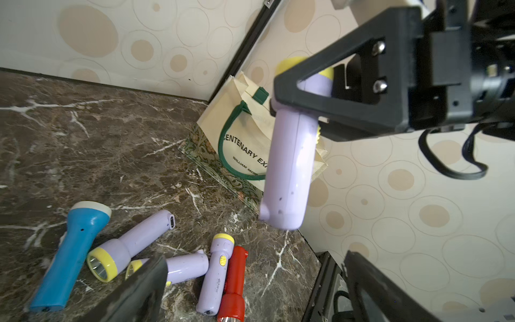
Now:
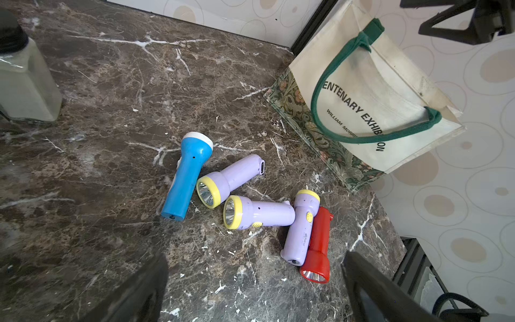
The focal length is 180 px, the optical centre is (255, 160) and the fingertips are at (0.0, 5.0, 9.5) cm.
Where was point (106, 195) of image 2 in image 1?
out of view
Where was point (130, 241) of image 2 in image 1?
out of view
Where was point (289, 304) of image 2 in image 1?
out of view
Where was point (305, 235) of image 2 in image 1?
[218, 281]
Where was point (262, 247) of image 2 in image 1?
[175, 307]
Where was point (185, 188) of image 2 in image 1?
[68, 269]
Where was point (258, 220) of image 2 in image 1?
[168, 280]
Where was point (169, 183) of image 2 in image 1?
[48, 266]
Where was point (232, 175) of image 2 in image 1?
[134, 239]
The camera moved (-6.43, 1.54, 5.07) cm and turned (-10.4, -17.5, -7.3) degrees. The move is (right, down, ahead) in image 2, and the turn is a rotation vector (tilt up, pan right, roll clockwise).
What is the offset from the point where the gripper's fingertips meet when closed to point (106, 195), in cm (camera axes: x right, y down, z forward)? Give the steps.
In image 1: out of view, so can't triangulate
Estimated depth ≈ 22.3 cm
Right of the camera ≈ -18.4 cm
Down from the camera ≈ 4.1 cm
Offset = (right, down, depth) − fingertips = (-18.4, 4.1, 22.3) − (0.0, 5.0, 9.5) = (-18.4, -0.9, 12.8) cm
Between the fingers? no
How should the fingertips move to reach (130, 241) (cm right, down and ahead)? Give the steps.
In image 1: out of view, so can't triangulate
Estimated depth ≈ 21.6 cm
Right of the camera ≈ -14.9 cm
Down from the camera ≈ 9.0 cm
Offset = (right, down, depth) − fingertips = (-14.9, 9.0, 21.6) − (0.0, 5.0, 9.5) = (-14.9, 4.0, 12.1) cm
Between the fingers? no
